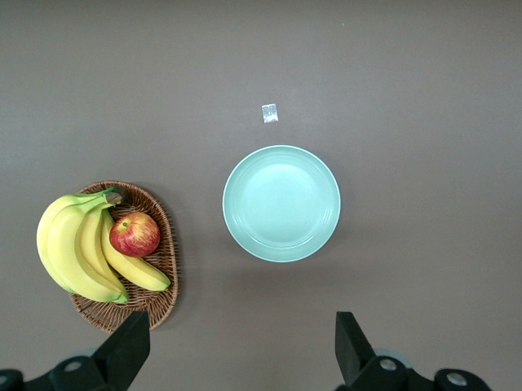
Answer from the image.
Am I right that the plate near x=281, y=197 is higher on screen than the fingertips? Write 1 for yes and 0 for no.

1

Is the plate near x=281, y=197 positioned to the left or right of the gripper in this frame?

right

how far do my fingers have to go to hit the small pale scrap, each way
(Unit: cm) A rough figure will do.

right by 2, then up by 18, then forward by 39

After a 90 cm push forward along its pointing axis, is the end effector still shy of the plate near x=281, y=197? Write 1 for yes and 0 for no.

0

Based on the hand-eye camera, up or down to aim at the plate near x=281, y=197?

up

